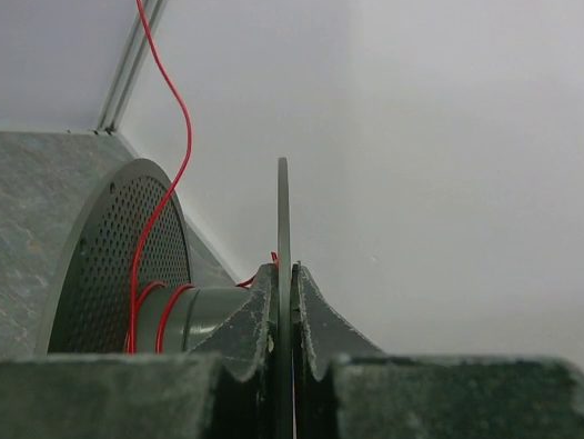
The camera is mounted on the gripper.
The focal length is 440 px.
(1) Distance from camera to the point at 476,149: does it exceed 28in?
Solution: no
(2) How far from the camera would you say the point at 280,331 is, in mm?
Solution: roughly 94mm
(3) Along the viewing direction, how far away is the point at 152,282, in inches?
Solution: roughly 8.0in
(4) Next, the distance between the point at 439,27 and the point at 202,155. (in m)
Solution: roughly 0.446m
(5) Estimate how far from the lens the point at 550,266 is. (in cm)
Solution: roughly 49.5cm
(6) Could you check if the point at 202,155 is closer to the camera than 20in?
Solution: no
